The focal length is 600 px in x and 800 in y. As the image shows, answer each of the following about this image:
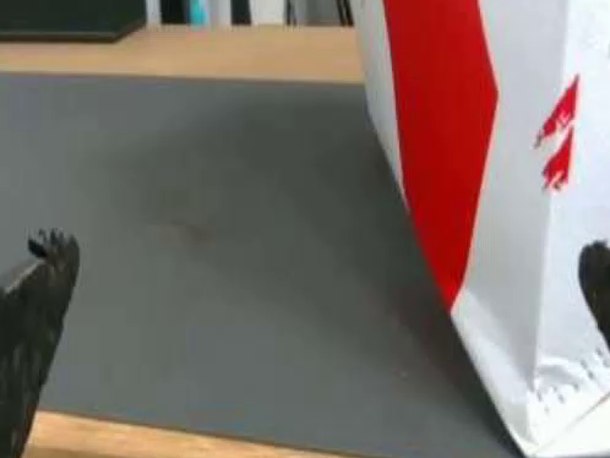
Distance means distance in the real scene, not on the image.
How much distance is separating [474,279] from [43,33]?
0.669m

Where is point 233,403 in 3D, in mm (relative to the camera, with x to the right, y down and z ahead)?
(-27, 50, 223)

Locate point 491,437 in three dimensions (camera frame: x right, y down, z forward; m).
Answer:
(0.066, 0.056, 0.211)

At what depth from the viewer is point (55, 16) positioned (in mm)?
715

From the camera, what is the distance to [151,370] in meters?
0.237

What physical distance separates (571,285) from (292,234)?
167 mm

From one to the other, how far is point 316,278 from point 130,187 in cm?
14.7

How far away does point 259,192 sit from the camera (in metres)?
0.371

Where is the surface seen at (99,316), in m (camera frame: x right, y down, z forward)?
(-0.094, 0.030, 0.265)

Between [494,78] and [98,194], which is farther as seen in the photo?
[98,194]

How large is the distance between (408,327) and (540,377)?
0.238ft

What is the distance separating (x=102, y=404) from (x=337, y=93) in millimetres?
364

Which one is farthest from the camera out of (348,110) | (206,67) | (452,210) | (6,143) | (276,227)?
(206,67)

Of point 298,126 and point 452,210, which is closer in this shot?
point 452,210

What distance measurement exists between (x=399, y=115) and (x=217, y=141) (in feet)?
0.755

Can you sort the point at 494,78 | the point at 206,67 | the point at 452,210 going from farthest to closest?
the point at 206,67 → the point at 452,210 → the point at 494,78

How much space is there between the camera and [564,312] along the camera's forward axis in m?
0.189

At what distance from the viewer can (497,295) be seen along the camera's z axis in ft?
0.663

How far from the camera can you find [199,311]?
10.62 inches

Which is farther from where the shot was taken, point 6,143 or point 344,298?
point 6,143

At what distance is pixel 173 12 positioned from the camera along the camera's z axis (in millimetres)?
962

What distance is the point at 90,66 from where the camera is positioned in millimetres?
627

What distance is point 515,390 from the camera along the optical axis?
0.660 feet
